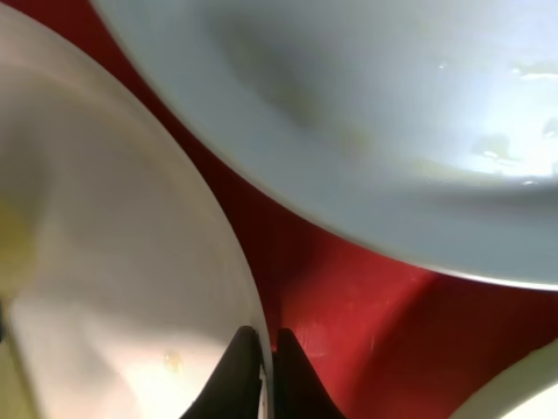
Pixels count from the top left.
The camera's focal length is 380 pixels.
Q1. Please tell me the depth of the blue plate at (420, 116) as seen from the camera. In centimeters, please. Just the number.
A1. 8

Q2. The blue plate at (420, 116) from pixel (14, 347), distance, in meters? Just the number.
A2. 0.13

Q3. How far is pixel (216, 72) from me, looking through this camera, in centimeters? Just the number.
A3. 8

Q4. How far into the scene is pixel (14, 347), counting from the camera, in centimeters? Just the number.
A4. 11

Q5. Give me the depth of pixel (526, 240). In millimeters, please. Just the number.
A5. 80

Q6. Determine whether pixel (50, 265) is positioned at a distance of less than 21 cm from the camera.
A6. Yes.

